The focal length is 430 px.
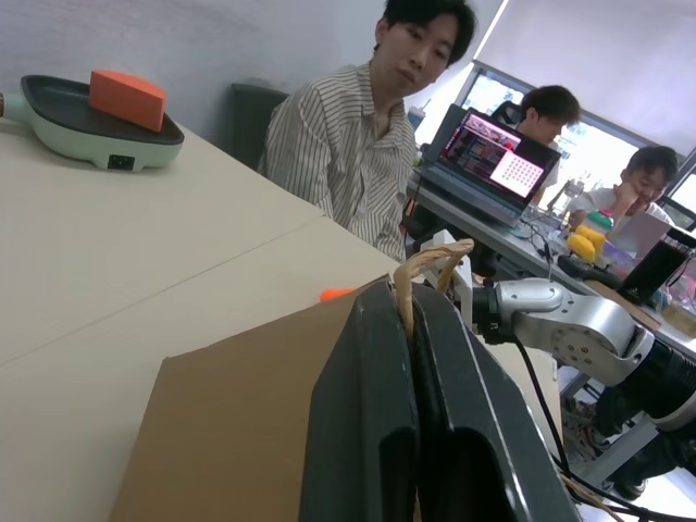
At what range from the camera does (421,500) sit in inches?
2.52

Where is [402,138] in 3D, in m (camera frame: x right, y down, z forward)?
(0.171, -0.362, 1.246)

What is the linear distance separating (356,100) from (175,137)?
1.805ft

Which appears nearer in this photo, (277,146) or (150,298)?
(150,298)

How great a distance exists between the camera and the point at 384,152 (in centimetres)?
121.6

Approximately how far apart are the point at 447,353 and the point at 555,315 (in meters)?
0.37

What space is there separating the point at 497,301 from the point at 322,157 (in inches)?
30.32

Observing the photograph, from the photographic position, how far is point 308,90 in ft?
3.60

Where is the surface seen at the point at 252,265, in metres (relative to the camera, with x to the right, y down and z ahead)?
(-0.113, 0.004, 0.533)

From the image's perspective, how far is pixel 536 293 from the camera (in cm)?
40.9

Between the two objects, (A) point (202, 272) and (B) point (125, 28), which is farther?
(B) point (125, 28)

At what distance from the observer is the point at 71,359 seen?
315mm

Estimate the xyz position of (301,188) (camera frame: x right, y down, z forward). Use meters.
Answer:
(-0.108, -0.189, 1.090)

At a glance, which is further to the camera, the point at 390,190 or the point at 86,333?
the point at 390,190

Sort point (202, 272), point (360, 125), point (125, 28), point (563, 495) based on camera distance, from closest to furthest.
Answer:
1. point (563, 495)
2. point (202, 272)
3. point (125, 28)
4. point (360, 125)

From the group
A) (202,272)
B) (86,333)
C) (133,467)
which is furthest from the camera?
(202,272)

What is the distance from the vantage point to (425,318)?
75 millimetres

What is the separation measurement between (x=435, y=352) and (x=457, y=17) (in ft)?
3.36

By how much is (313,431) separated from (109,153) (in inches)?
23.99

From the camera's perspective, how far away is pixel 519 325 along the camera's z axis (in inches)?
16.12

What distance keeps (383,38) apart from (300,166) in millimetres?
358

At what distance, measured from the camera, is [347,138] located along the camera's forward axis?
112.0cm

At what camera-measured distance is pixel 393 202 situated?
1336 millimetres
